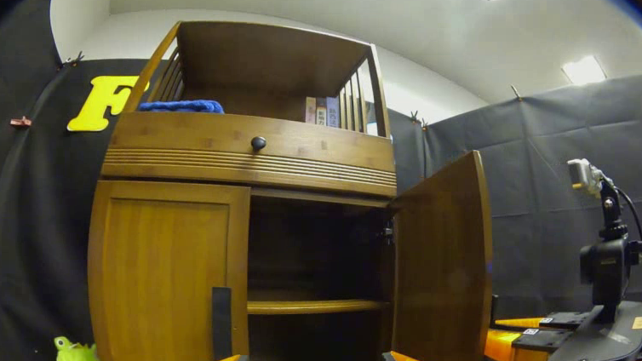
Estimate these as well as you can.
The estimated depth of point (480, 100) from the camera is 95.8 inches.
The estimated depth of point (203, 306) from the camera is 14.3 inches.
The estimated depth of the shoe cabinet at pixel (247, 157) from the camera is 18.5 inches.
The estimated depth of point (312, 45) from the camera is 29.6 inches.
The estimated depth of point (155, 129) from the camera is 17.1 inches.
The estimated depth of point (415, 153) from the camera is 52.6 inches.
